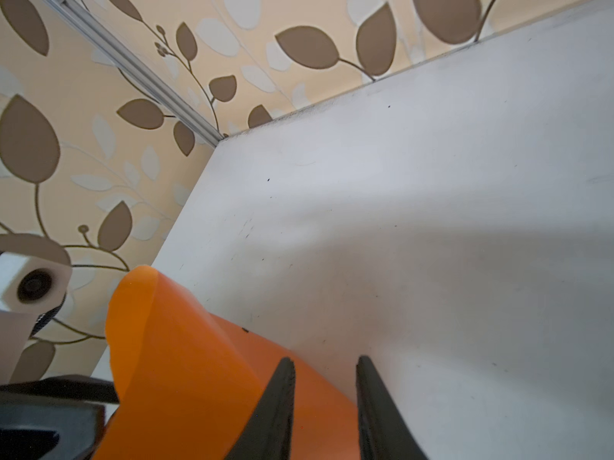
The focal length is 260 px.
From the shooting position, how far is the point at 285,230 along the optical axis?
38.2 cm

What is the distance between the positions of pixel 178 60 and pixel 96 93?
195 mm

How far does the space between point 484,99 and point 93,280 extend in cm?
78.6

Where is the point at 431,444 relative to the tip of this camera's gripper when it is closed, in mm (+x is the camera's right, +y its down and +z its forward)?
(82, 92, 82)

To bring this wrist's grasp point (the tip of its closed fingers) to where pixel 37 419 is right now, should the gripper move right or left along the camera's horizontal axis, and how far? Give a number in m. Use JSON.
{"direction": "left", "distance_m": 0.142}

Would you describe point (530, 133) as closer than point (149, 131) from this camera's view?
Yes

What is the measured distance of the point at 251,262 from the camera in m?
0.397

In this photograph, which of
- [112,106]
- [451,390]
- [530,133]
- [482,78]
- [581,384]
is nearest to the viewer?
[581,384]

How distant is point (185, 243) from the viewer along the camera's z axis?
1.862 ft

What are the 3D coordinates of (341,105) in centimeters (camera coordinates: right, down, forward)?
(6.2, -20.6, 44.5)

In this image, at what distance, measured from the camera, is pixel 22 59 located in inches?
20.53

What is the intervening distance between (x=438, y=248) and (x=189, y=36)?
589 mm

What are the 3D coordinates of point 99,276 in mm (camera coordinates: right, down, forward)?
(-461, 97, 613)

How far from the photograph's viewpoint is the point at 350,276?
0.913ft

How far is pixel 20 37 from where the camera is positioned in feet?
1.702

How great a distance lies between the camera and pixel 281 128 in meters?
0.541

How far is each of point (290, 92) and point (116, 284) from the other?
1.887 ft

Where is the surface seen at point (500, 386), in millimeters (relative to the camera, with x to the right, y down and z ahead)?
(131, 99, 167)

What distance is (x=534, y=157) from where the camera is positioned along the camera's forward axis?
214mm

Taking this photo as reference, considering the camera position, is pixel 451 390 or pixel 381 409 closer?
pixel 381 409

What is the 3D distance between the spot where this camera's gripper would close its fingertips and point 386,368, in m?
0.149

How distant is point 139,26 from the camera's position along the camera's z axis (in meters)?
0.544

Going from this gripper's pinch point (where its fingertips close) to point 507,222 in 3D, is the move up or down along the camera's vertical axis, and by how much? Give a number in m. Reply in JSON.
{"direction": "up", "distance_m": 0.055}

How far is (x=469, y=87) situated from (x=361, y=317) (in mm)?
284

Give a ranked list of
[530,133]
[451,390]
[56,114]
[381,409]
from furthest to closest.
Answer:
[56,114], [530,133], [451,390], [381,409]

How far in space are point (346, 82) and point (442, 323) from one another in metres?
0.426

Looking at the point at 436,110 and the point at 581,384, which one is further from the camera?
the point at 436,110
